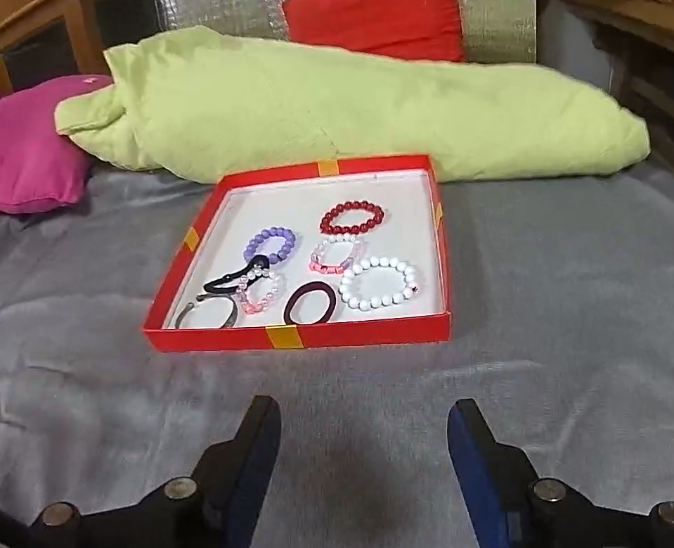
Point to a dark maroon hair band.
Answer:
[310,303]

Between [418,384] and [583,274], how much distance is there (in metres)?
0.20

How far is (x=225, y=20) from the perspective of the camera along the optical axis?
0.98 meters

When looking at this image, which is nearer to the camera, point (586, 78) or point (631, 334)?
point (631, 334)

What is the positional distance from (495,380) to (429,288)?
10.6 cm

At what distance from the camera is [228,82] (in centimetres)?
52.6

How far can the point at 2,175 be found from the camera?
1.869ft

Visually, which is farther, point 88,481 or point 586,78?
point 586,78

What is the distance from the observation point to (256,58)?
1.805ft

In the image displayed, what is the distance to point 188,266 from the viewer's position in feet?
1.48

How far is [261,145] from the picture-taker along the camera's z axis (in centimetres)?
53.6

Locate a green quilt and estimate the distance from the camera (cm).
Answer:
[339,115], 51.2 cm

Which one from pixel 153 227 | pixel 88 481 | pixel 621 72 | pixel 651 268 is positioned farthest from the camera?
pixel 621 72

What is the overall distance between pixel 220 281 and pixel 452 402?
253 mm

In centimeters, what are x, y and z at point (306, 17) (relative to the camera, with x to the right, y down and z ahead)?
(-8.0, -62.1, 91.7)

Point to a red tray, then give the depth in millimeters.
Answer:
(296,335), 337 millimeters

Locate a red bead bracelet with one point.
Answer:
(353, 217)

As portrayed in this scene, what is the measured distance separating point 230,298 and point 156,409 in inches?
5.13

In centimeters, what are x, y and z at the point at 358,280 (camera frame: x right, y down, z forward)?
(1.9, 0.6, 39.2)

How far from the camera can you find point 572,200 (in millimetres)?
456

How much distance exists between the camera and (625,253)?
1.232ft
